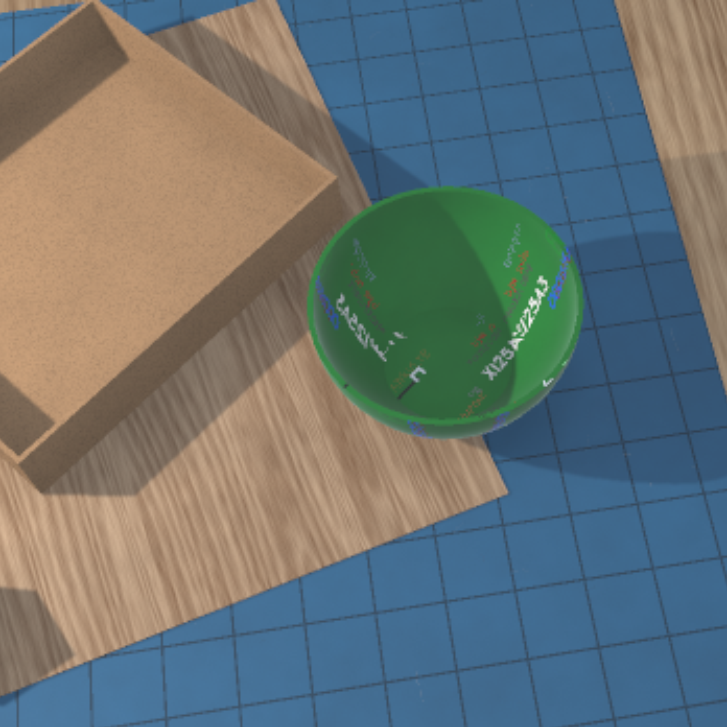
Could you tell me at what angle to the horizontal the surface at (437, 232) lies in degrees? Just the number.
68
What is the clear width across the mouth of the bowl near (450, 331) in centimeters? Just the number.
14.7
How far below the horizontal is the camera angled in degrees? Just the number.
62
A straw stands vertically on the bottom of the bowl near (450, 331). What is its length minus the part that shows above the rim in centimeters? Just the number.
7.5
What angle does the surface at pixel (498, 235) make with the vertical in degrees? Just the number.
19
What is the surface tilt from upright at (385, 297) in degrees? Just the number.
36
